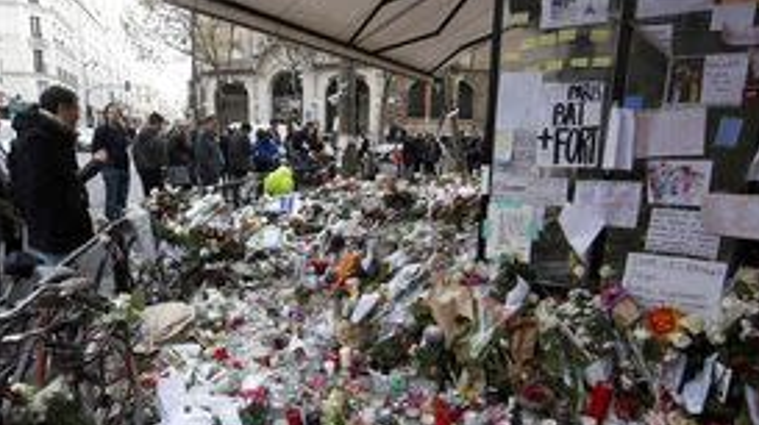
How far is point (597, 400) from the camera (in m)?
2.86
